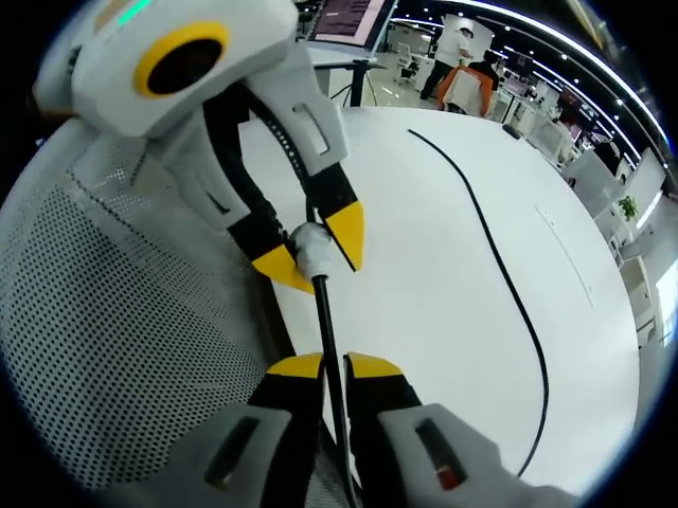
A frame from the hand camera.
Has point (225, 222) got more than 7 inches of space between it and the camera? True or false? False
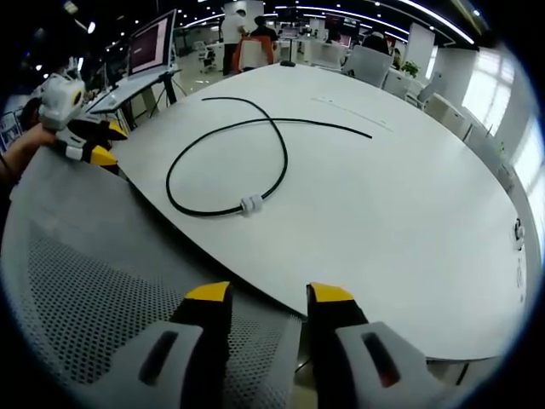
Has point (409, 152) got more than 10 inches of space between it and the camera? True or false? True
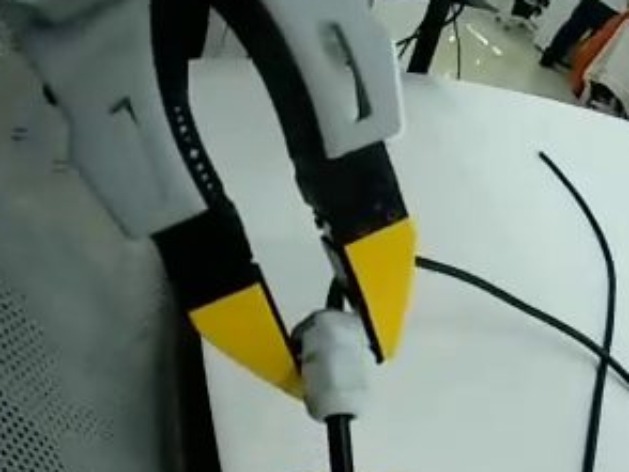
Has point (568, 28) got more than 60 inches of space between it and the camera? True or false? True
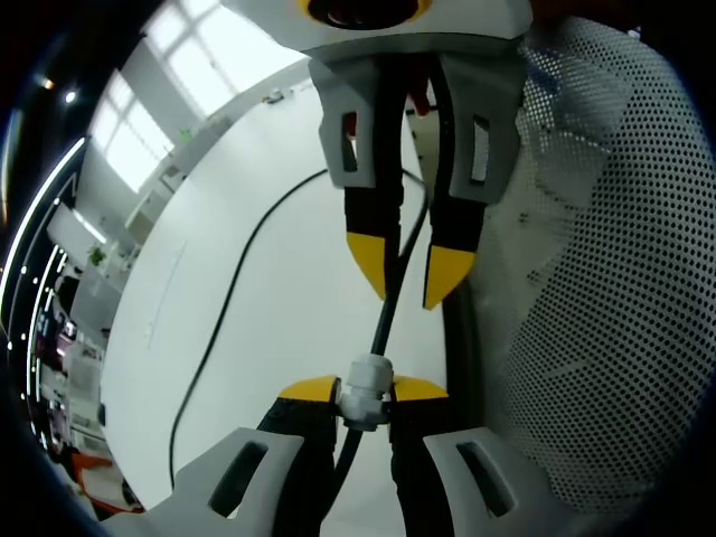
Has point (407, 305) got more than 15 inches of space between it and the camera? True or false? False
